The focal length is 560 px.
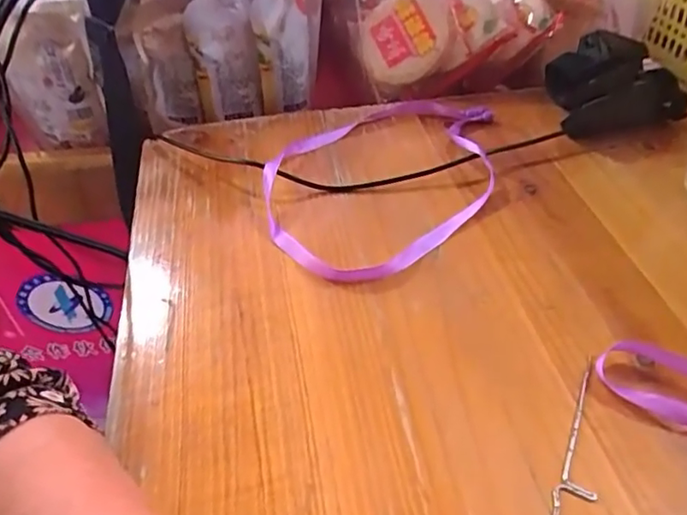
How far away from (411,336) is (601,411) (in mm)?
100

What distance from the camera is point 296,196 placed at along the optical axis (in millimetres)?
398

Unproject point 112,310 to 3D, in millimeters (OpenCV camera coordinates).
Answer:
(-250, 58, 626)

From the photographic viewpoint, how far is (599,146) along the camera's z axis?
43.1cm

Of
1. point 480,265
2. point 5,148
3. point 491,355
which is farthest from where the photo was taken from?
point 5,148

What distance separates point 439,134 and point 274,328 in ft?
0.774

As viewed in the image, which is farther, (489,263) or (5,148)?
(5,148)

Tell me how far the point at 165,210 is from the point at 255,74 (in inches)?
6.92

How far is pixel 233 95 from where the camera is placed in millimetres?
514

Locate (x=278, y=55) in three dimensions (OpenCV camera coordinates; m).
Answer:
(-0.056, -0.176, 0.495)

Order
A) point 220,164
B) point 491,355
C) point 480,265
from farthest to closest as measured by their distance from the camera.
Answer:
1. point 220,164
2. point 480,265
3. point 491,355

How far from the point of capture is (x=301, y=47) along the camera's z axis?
521mm

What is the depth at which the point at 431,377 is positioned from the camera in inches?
11.35

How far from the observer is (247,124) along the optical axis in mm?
466

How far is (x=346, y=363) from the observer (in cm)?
28.8

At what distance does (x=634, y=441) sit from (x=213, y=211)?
0.946 feet

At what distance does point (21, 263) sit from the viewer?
588 millimetres

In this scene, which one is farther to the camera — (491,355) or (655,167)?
(655,167)

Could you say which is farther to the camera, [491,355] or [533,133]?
[533,133]

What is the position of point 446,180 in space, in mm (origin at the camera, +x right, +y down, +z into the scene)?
(75, -56, 405)

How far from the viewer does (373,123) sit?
45.9cm

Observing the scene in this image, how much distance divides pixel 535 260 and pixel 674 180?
0.504 feet

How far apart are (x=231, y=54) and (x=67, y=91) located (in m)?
0.140
